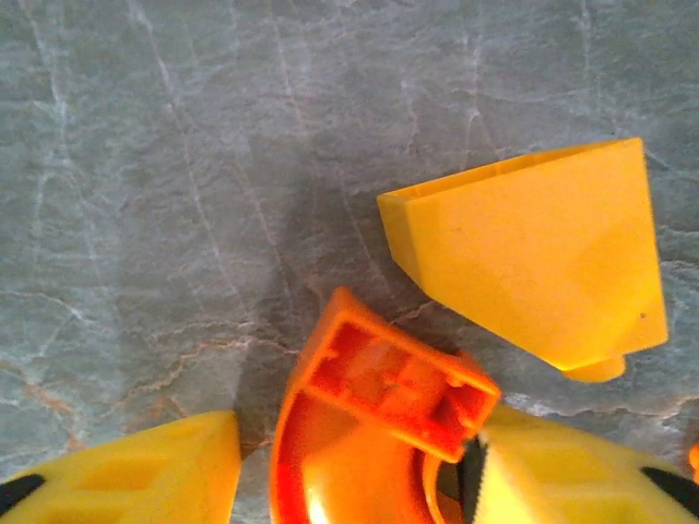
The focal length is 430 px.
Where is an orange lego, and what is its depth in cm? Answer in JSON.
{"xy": [535, 245], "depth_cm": 5.5}
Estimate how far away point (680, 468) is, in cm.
9.8
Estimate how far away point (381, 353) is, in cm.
7.6
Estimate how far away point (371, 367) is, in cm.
7.6
